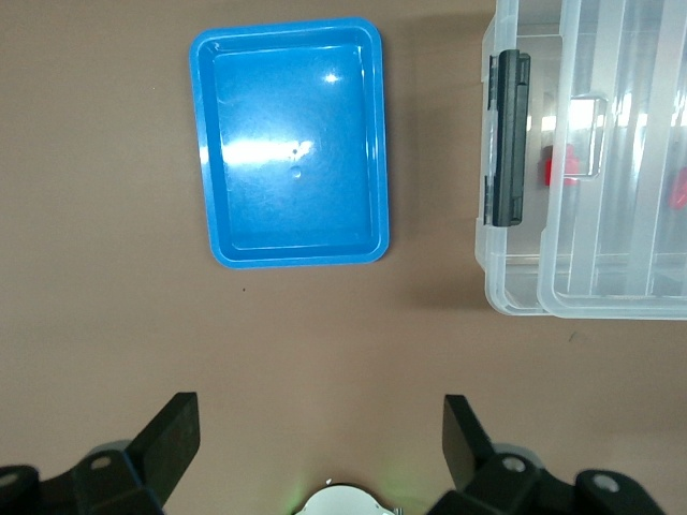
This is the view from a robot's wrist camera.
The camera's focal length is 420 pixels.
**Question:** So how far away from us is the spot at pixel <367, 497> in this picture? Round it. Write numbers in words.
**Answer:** twenty-eight inches

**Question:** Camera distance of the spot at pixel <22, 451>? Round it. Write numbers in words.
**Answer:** twenty-nine inches

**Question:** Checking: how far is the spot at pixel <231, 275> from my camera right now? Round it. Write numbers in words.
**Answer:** twenty-six inches

